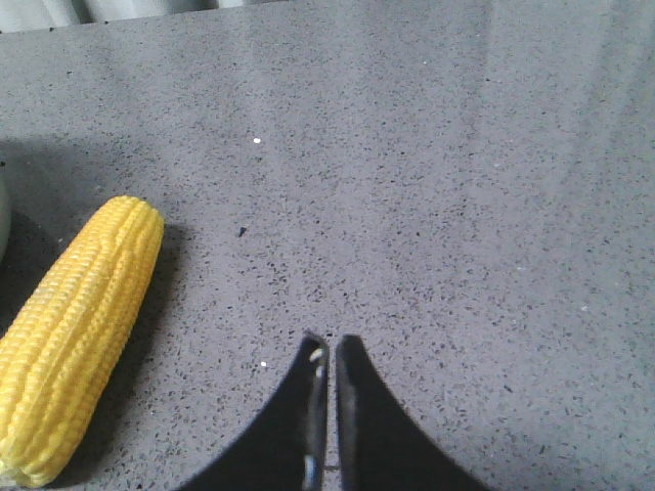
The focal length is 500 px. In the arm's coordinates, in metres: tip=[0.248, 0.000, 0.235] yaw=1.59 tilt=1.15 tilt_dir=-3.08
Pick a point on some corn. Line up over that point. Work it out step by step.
Corn: at (62, 345)
Spot straight below the gripper: below the image
Error right in the image ≈ -0.127 m
Error up in the image ≈ 0.066 m
Image right, in the arm's axes = (cos(yaw), sin(yaw)) = (cos(1.59), sin(1.59)) = (-0.019, 1.000)
Image up, in the arm's axes = (-sin(yaw), cos(yaw)) = (-1.000, -0.019)
Move = error right · image right + error up · image up = -0.127 · (-0.019, 1.000) + 0.066 · (-1.000, -0.019) = (-0.064, -0.128) m
New position = tip + move = (0.248, 0.000) + (-0.064, -0.128) = (0.184, -0.128) m
Distance to move = √((-0.064)² + (-0.128)²) = 0.143 m
Lined up before moving (within 0.02 m)? 0.143 ≥ 0.02, so no
